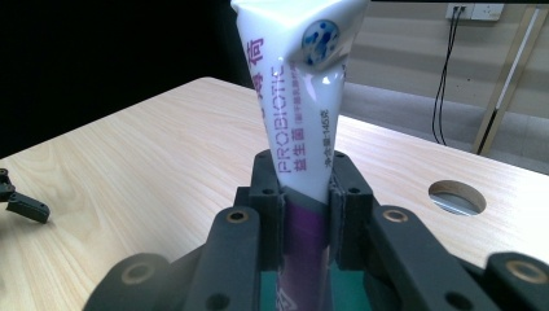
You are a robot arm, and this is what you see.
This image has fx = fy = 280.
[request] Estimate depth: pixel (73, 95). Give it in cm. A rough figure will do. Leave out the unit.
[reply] 79
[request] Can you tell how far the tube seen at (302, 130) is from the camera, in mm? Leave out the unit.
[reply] 79
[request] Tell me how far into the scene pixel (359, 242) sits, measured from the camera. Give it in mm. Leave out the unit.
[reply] 79
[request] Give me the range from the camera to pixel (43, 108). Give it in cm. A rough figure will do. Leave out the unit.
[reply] 76
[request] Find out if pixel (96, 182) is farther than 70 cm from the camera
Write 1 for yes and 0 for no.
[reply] 0
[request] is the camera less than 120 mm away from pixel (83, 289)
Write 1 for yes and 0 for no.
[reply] 0
